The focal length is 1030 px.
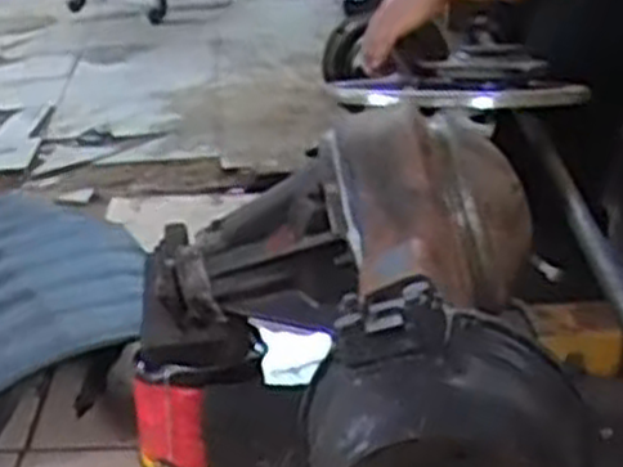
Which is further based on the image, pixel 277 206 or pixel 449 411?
pixel 277 206

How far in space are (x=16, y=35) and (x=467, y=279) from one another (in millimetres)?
2109

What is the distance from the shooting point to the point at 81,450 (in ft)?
4.088

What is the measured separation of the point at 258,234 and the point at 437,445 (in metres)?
0.443

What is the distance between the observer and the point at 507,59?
1100mm

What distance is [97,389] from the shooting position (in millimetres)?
1311

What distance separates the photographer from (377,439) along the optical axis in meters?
0.635

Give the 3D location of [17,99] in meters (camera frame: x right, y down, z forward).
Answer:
(-0.704, -0.322, 2.412)

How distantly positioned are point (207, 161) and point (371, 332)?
138.6cm

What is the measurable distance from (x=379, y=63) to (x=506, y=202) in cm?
42.0

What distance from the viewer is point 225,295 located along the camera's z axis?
1076 mm

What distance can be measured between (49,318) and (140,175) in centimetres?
73.3

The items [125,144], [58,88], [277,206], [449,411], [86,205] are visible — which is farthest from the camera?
[58,88]

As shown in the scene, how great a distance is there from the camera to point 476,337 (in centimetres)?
67.8

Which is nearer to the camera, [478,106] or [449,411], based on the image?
[449,411]

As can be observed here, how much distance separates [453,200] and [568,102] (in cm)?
23.2

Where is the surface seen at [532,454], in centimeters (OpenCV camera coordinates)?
(13.3, 13.4, 63.8)

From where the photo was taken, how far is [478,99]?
1043 mm

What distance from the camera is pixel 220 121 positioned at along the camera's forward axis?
2165 millimetres

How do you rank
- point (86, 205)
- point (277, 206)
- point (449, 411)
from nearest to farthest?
point (449, 411), point (277, 206), point (86, 205)

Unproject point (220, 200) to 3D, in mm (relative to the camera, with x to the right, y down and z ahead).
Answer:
(-167, -62, 1888)

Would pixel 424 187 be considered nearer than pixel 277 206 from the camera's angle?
Yes

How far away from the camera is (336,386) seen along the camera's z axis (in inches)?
27.23
